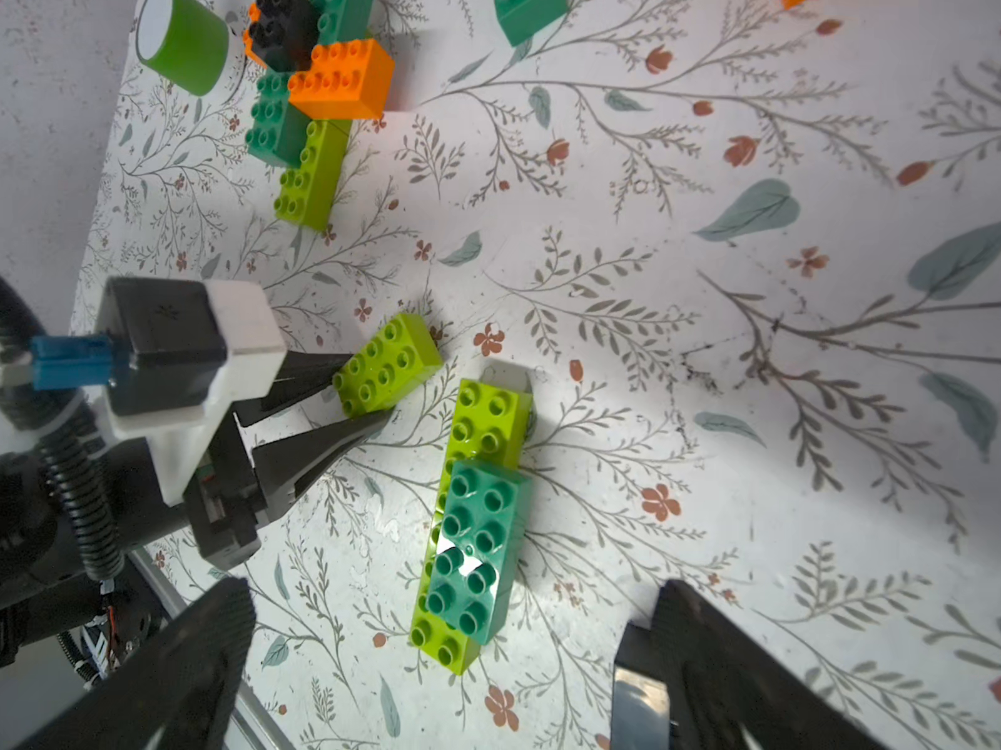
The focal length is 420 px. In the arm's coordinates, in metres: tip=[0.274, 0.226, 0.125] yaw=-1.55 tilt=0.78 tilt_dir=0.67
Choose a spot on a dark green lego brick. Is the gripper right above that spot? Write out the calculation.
Dark green lego brick: pixel (485, 519)
Where the gripper would land: (585, 517)
Offset right in the picture ≈ -0.031 m
Offset up in the picture ≈ 0.003 m
Picture right, in the arm's axes = (cos(yaw), sin(yaw)) = (cos(-1.55), sin(-1.55)) = (0.021, -1.000)
Picture up, in the arm's axes = (-sin(yaw), cos(yaw)) = (1.000, 0.021)
Move = offset right * picture right + offset up * picture up = -0.031 * (0.021, -1.000) + 0.003 * (1.000, 0.021) = (0.002, 0.031) m
Goal = tip + move = (0.274, 0.226) + (0.002, 0.031) = (0.276, 0.257) m
Length of the move = sqrt(0.002^2 + 0.031^2) = 0.031 m
Lined up (within 0.02 m)? 0.031 >= 0.02, so no
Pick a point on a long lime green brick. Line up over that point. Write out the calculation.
Long lime green brick: pixel (398, 360)
Where the gripper would land: (585, 517)
Offset right in the picture ≈ -0.086 m
Offset up in the picture ≈ 0.070 m
Picture right, in the arm's axes = (cos(yaw), sin(yaw)) = (cos(-1.55), sin(-1.55)) = (0.021, -1.000)
Picture up, in the arm's axes = (-sin(yaw), cos(yaw)) = (1.000, 0.021)
Move = offset right * picture right + offset up * picture up = -0.086 * (0.021, -1.000) + 0.070 * (1.000, 0.021) = (0.068, 0.087) m
Goal = tip + move = (0.274, 0.226) + (0.068, 0.087) = (0.342, 0.313) m
Length of the move = sqrt(0.068^2 + 0.087^2) = 0.110 m
Already lined up (within 0.02 m)? 0.110 >= 0.02, so no
